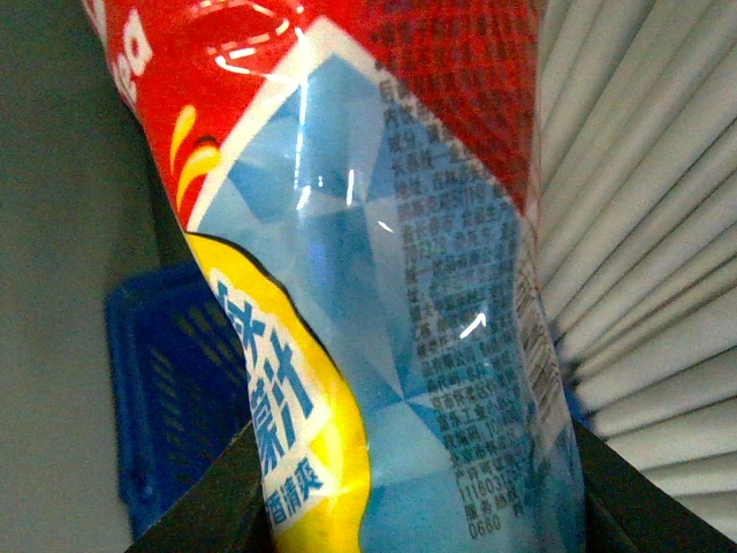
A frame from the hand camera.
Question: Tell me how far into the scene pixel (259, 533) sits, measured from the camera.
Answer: 6.8 cm

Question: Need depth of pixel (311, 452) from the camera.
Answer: 6.2 cm

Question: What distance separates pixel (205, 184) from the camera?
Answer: 6.4 cm

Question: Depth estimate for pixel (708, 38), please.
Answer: 22.7 cm

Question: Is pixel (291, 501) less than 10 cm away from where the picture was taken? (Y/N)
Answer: Y

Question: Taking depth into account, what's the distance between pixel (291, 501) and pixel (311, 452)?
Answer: 0.9 cm

